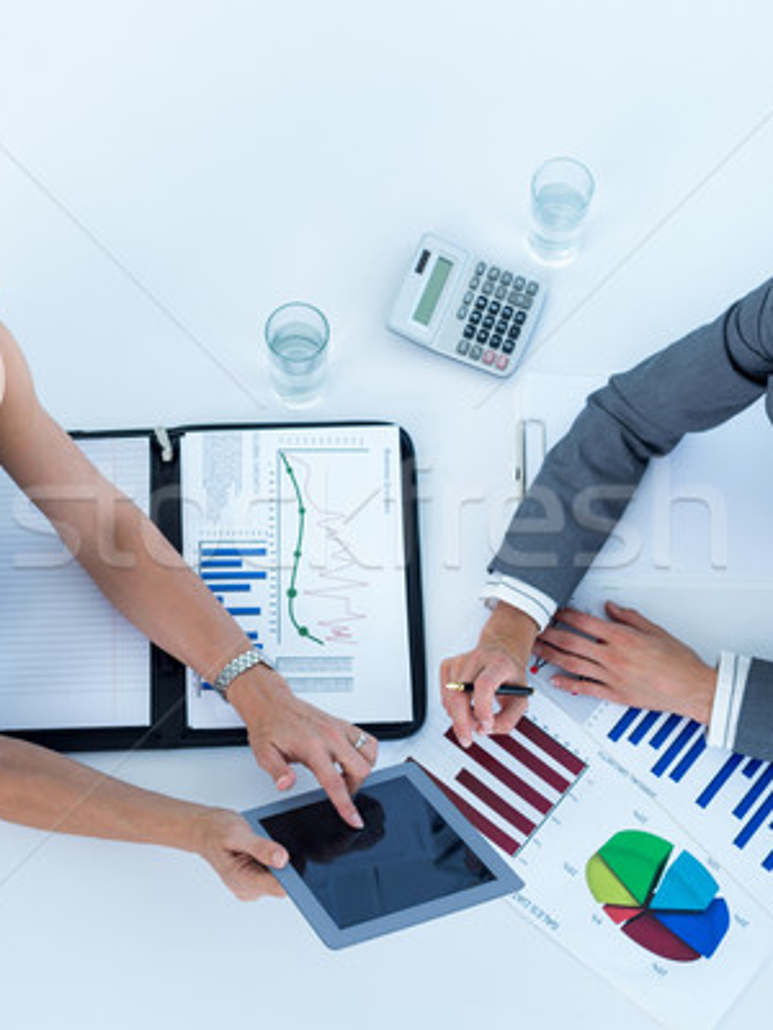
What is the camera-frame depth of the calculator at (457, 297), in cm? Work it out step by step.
Edges: (403, 277), (534, 331)
Actual size parallel to the image plane ≈ 16.9 cm
Size in the image = √((534 - 403)² + (331 - 277)²) = 142 px
Focal length ≈ 1260 px
Depth = focal length · actual size / size in the image = 1260 · 16.9 / 142 = 150.0 cm
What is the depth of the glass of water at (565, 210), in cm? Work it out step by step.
Edges: (563, 156), (560, 264)
Actual size parallel to the image plane ≈ 13.0 cm
Size in the image = √((563 - 560)² + (264 - 156)²) = 108 px
Depth = focal length · actual size / size in the image = 1260 · 13.0 / 108 = 151.7 cm
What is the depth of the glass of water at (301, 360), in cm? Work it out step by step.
Edges: (297, 301), (297, 406)
Actual size parallel to the image plane ≈ 12.2 cm
Size in the image = 406 - 301 = 105 px
Depth = focal length · actual size / size in the image = 1260 · 12.2 / 105 = 146.4 cm
